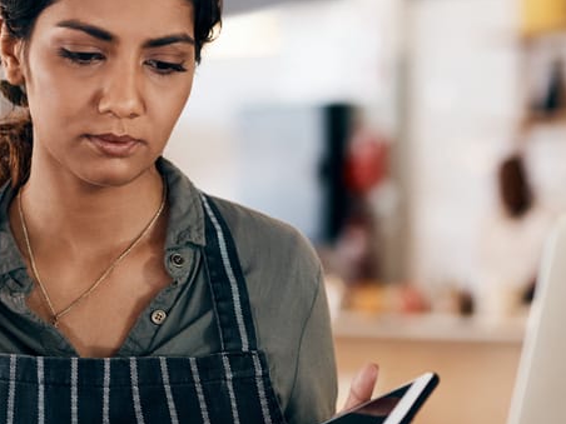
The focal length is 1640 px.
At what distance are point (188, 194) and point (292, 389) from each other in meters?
0.27

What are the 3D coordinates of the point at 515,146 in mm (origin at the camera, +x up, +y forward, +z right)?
(354, 9053, 1265)

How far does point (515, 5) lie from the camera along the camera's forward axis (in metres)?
9.13

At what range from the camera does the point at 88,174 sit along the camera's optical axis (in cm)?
187

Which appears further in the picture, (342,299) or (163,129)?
(342,299)

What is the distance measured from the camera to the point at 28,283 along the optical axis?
1902mm

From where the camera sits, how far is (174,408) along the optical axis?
1867mm

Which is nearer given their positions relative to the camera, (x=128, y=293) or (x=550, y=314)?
(x=550, y=314)

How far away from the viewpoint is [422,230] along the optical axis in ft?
31.4

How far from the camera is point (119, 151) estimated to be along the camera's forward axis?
1.85m

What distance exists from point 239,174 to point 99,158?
8.37m

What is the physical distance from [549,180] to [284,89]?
211cm

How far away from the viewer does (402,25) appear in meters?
9.60

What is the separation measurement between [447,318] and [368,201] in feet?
8.88

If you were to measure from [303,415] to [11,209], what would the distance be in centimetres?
44

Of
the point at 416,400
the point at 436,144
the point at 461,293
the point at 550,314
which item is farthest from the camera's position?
the point at 436,144

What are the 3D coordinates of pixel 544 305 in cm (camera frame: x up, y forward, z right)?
(-6, 113, 18)

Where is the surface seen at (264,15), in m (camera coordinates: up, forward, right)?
(1.22, 10.27, -0.12)

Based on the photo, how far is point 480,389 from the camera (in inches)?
229

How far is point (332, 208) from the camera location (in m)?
9.73

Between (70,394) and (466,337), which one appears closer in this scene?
(70,394)

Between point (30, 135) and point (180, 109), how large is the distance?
299 mm

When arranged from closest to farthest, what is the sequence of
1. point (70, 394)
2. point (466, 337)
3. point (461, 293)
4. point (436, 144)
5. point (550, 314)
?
point (550, 314) < point (70, 394) < point (466, 337) < point (461, 293) < point (436, 144)
